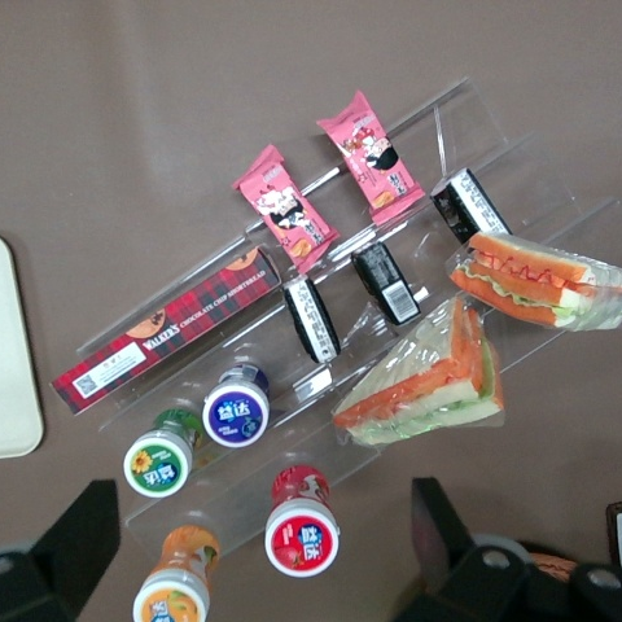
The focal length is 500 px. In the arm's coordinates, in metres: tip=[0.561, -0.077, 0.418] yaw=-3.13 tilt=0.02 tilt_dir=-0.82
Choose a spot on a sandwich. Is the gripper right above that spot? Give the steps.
Sandwich: at (538, 284)
Spot straight below the gripper: (296, 333)
Offset right in the picture ≈ 0.175 m
Offset up in the picture ≈ 0.047 m
Picture right, in the arm's axes = (cos(yaw), sin(yaw)) = (cos(-3.13), sin(-3.13)) = (-1.000, -0.012)
Picture up, in the arm's axes = (-sin(yaw), cos(yaw)) = (0.012, -1.000)
Move = offset right × picture right + offset up × picture up = 0.175 × (-1.000, -0.012) + 0.047 × (0.012, -1.000) = (-0.174, -0.049) m
New position = tip + move = (0.561, -0.077) + (-0.174, -0.049) = (0.387, -0.126) m
Length of the move = √((-0.174)² + (-0.049)²) = 0.181 m
Lined up (within 0.02 m)? 0.181 ≥ 0.02, so no
